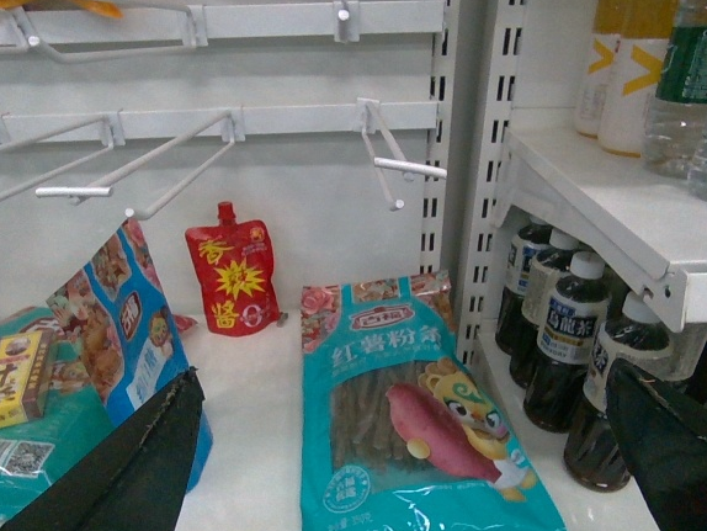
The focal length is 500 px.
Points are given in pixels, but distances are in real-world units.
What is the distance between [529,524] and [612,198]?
253mm

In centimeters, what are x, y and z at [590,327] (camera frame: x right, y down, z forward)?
(23.2, 6.1, 47.8)

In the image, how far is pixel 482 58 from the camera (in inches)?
22.67

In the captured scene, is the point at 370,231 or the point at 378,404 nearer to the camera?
the point at 378,404

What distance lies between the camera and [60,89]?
528 mm

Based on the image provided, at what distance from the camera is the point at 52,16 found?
18.60 inches

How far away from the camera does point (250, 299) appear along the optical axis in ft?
2.04

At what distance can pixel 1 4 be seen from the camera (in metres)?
0.46

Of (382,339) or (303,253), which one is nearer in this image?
(382,339)

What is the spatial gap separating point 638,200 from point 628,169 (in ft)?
0.28

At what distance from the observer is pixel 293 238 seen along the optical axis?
0.64 metres

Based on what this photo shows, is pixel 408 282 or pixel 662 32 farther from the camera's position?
pixel 408 282

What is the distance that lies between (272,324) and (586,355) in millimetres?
381

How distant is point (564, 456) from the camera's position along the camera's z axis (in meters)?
0.51

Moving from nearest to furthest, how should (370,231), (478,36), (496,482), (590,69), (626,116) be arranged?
(496,482)
(626,116)
(590,69)
(478,36)
(370,231)

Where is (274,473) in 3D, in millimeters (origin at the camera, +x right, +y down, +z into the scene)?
(-72, 189, 440)

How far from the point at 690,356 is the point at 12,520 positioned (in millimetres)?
548

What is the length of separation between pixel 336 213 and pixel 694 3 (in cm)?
40.3

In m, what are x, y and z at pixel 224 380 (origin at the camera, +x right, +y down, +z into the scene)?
(-0.148, 0.132, 0.559)

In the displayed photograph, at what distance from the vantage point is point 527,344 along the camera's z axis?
1.967 ft

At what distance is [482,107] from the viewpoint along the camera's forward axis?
1.928 feet

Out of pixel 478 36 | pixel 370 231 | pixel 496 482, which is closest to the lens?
pixel 496 482

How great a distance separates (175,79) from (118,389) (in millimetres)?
344
